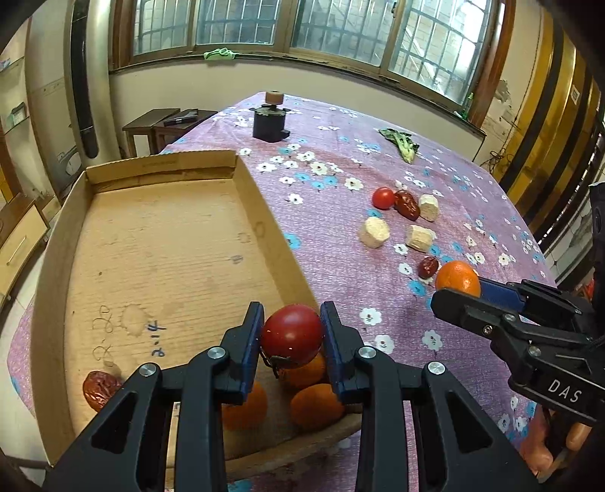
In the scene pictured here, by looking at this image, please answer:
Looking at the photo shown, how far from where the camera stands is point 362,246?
25.1 cm

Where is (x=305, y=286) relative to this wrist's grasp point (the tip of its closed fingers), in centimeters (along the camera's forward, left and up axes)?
(3.5, -1.1, 0.8)

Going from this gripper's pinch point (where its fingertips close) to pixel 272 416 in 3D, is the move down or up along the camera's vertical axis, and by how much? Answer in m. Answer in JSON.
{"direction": "down", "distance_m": 0.075}

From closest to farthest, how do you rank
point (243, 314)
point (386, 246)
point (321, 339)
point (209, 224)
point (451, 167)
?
point (321, 339) < point (243, 314) < point (209, 224) < point (386, 246) < point (451, 167)

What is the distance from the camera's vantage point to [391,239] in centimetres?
26.7

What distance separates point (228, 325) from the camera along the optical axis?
16.1cm

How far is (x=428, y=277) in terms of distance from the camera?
0.226 meters

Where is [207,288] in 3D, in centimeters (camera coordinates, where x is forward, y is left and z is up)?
(17.7, 6.7, -3.2)

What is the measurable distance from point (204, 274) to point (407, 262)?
215mm

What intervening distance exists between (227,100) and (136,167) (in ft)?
4.390

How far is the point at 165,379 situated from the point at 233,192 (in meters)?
0.237

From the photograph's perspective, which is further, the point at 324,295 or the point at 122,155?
the point at 122,155

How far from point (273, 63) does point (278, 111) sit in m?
1.058

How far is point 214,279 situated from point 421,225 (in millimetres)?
279

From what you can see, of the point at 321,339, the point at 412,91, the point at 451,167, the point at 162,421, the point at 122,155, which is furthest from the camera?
the point at 122,155

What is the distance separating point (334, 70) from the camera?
1021mm

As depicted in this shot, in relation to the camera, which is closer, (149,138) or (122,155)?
(149,138)

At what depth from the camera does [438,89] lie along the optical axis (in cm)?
107.2

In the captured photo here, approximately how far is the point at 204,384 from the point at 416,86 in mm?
1622

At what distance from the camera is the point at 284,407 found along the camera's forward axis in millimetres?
129

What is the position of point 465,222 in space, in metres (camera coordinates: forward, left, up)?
(0.327, -0.309, 0.046)

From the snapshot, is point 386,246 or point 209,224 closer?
point 209,224

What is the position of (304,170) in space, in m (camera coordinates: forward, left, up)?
(0.336, -0.019, 0.117)

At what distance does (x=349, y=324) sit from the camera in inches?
7.36

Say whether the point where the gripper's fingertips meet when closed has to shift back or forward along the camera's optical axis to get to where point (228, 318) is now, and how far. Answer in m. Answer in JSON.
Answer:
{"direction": "forward", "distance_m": 0.035}

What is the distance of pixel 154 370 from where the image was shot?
0.210ft

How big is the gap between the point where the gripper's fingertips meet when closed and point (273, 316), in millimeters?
26
